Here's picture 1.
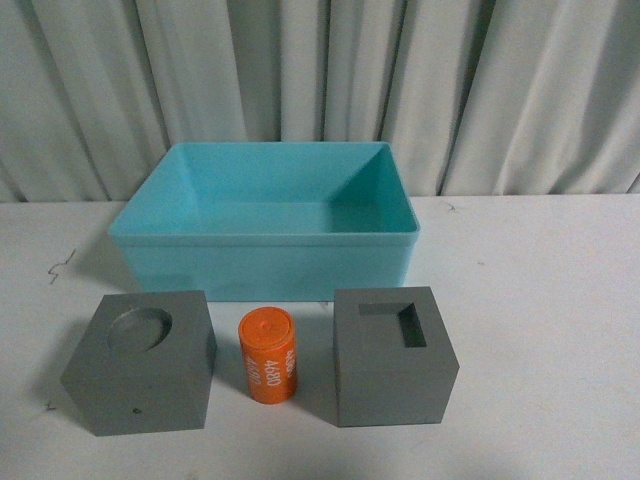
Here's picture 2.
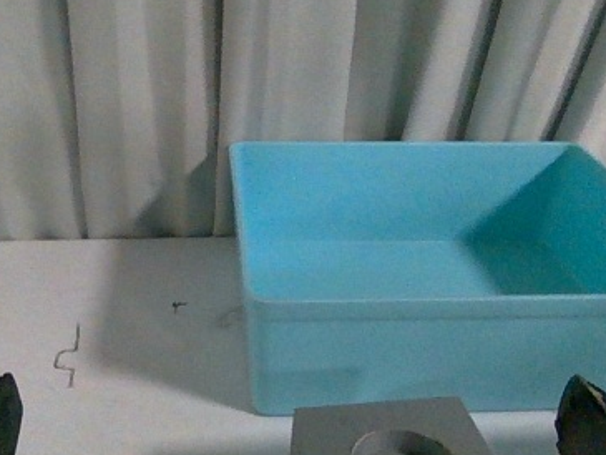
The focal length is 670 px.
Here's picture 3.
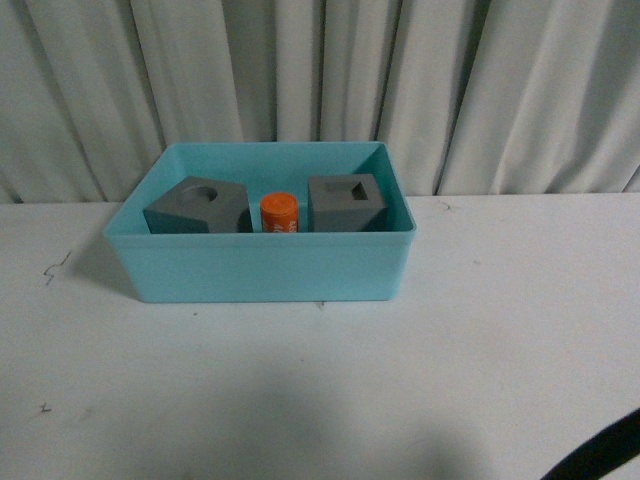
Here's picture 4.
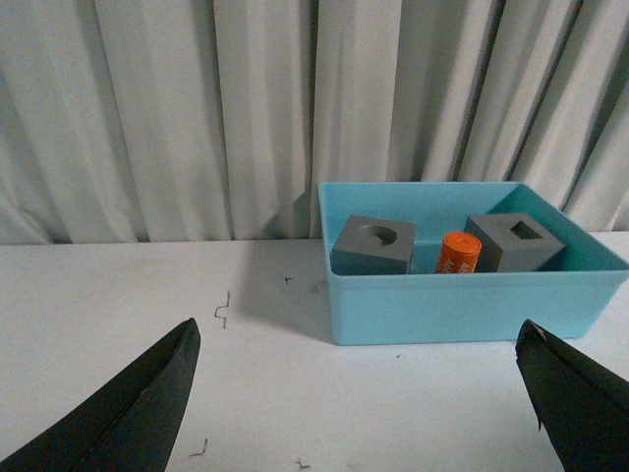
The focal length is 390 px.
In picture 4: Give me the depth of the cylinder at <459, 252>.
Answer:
approx. 44.3 cm
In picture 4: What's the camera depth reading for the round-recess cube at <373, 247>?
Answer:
approx. 46.4 cm
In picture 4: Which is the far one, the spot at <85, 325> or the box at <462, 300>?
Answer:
the spot at <85, 325>
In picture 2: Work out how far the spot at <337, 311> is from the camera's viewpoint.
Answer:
approx. 38.9 cm
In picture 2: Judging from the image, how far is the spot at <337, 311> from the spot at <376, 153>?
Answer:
approx. 24.6 cm
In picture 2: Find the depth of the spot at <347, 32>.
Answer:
approx. 54.5 cm
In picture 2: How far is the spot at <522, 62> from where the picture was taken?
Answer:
approx. 59.3 cm
